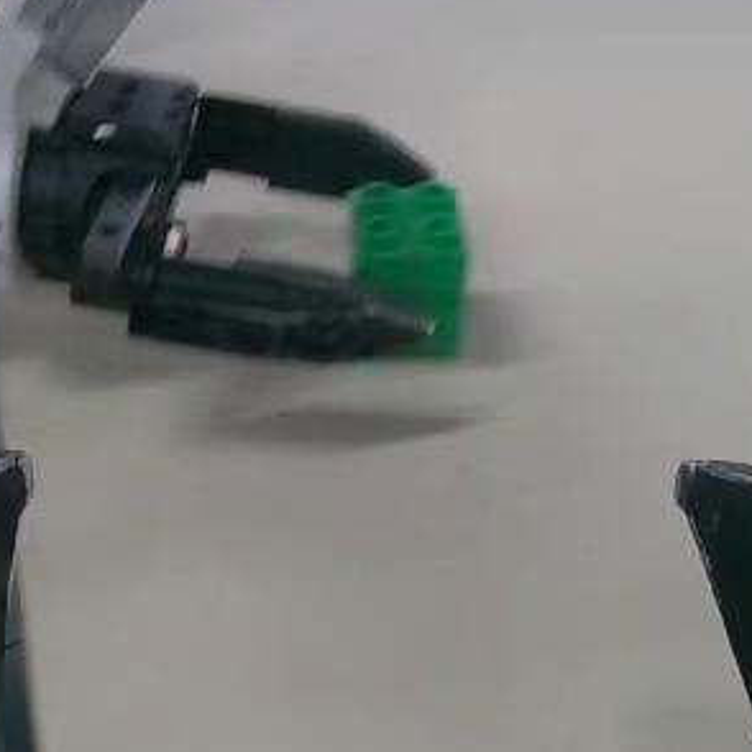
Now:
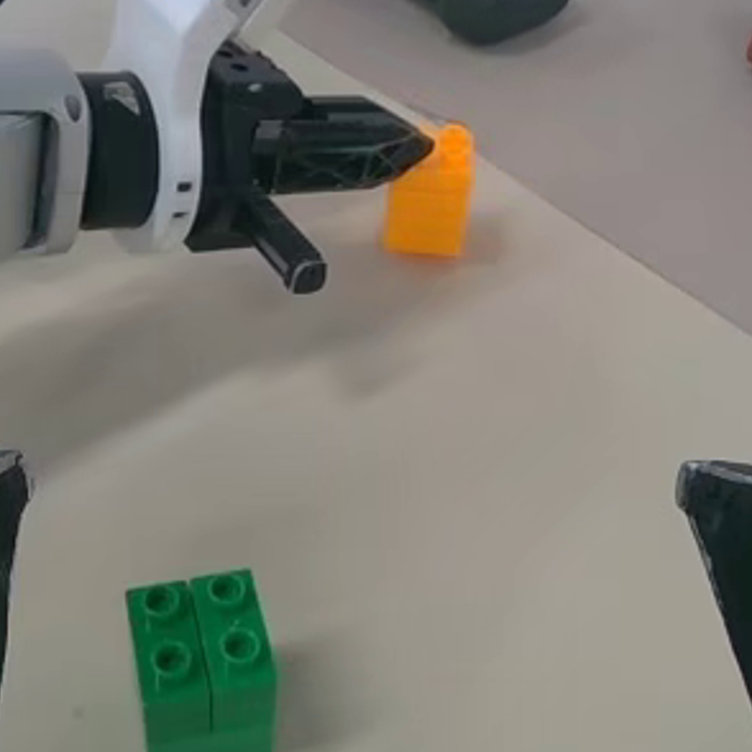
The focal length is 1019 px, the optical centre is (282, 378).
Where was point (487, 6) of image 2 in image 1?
out of view
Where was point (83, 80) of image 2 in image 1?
moved
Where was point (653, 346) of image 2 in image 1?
out of view
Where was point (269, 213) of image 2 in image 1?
moved
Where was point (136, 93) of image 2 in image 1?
moved
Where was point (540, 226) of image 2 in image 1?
out of view
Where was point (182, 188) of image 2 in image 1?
moved
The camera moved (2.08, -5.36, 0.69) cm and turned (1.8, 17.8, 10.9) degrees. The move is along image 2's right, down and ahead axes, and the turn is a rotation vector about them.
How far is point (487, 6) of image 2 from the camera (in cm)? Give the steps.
Same point in image 1: out of view, so can't triangulate
Depth by eye: about 52.0 cm
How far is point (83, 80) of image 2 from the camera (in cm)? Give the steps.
Same point in image 1: it moved, so can't triangulate
Depth by eye: about 29.8 cm
